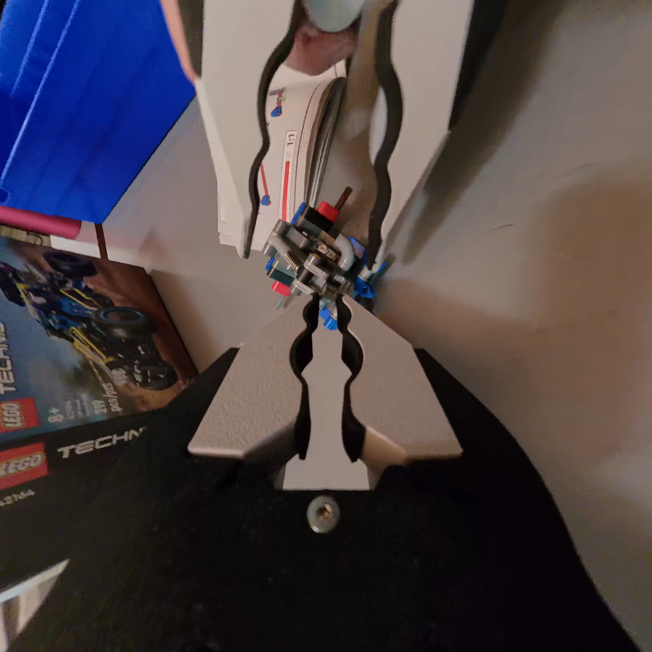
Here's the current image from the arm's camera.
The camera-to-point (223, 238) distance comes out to 10.5 inches.
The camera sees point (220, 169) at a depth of 4.2 inches.
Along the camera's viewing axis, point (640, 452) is 4.8 inches out.
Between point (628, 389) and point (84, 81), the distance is 18.0 inches.
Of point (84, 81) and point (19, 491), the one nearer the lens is point (19, 491).
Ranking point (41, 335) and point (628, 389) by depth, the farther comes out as point (41, 335).
